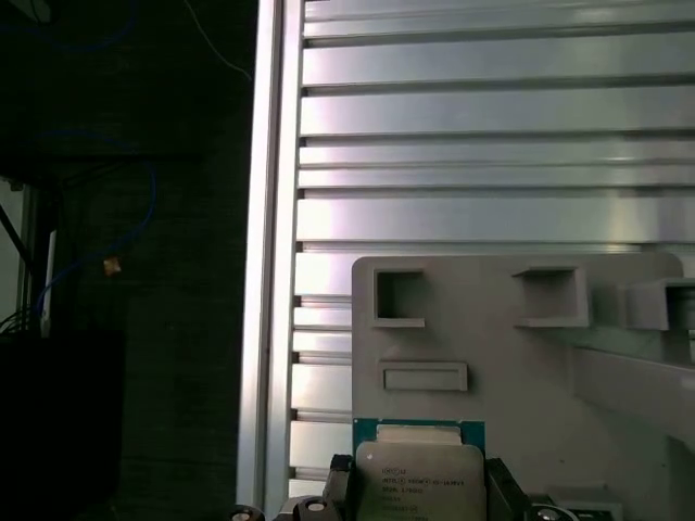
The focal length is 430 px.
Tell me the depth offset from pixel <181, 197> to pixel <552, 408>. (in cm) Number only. -99.6
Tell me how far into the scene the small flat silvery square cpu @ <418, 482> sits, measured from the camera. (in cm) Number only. 14.4
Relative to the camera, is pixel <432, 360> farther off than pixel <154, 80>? No
